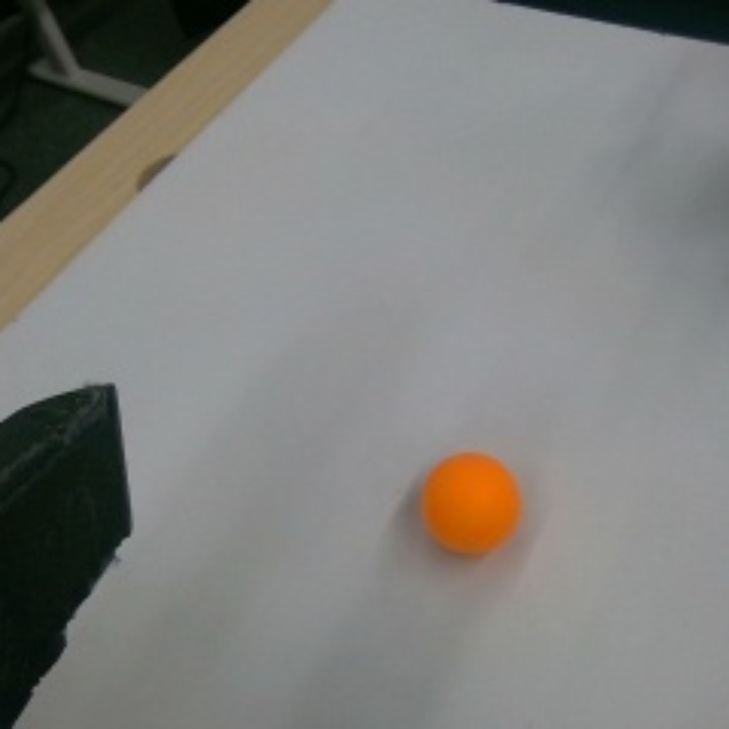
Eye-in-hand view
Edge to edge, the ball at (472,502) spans 4 cm.
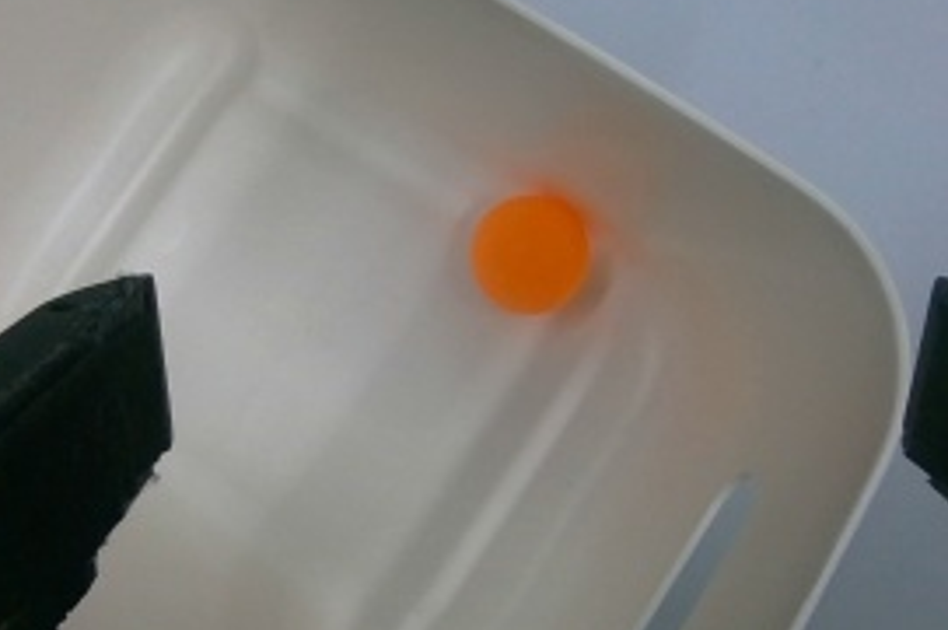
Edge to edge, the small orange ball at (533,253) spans 4 cm.
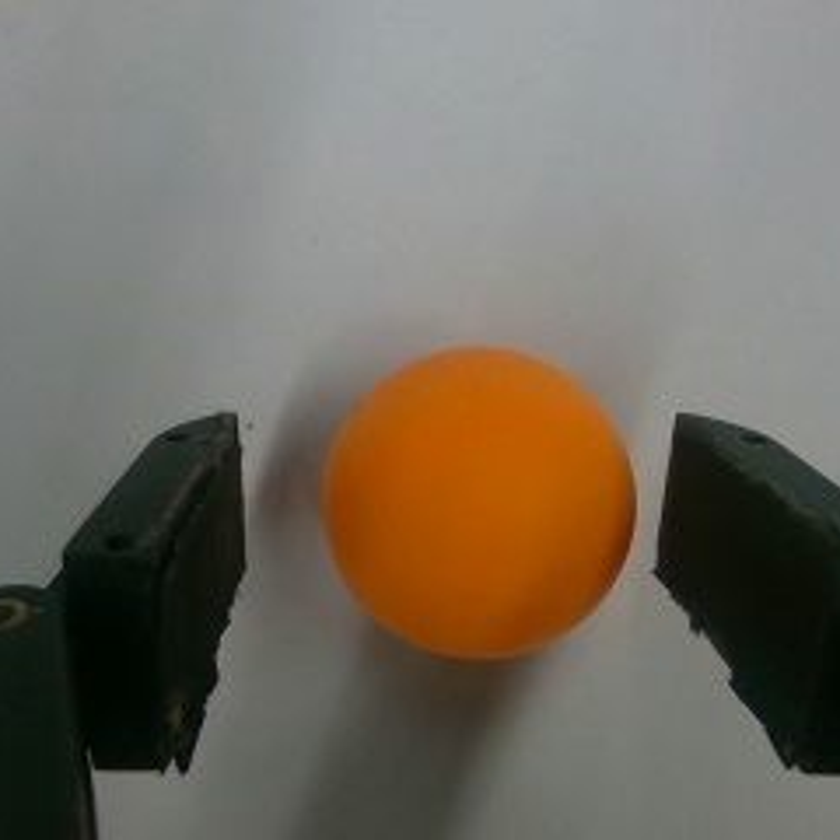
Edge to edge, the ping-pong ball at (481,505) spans 4 cm.
